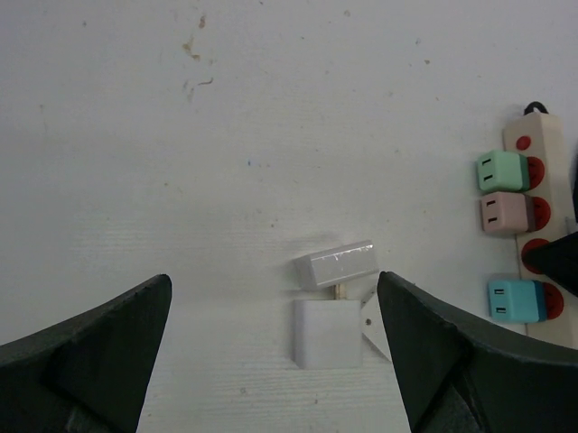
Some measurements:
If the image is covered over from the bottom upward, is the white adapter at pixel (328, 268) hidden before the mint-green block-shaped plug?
yes

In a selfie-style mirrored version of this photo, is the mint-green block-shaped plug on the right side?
no

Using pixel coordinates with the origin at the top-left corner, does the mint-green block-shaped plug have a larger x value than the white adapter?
yes

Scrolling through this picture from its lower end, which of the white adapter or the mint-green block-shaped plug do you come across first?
the white adapter

